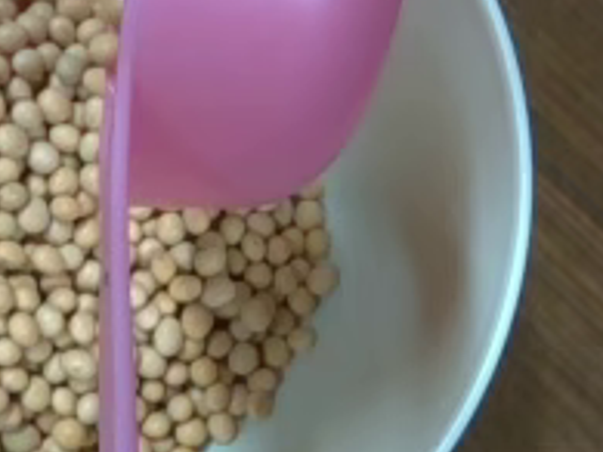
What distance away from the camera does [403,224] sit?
204mm

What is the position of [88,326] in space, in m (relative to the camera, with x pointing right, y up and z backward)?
(-0.043, -0.020, -0.197)

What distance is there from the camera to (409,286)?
0.646 feet

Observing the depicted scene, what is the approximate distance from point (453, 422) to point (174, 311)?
6.8 centimetres

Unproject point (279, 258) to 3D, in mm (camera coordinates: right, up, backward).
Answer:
(-5, -7, -220)

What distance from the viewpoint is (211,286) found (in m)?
0.211

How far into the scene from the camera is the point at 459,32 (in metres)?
0.184

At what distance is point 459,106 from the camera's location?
0.606 feet

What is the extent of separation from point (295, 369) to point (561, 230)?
106mm

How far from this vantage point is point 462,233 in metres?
0.184

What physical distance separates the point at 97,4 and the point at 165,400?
8.7 centimetres

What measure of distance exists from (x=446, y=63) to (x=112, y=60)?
0.070 metres

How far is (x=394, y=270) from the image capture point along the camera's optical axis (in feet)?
0.666

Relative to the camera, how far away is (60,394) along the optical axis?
197mm

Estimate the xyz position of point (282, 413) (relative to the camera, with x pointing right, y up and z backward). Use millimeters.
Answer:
(-4, -39, -210)

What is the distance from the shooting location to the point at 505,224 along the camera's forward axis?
174 millimetres
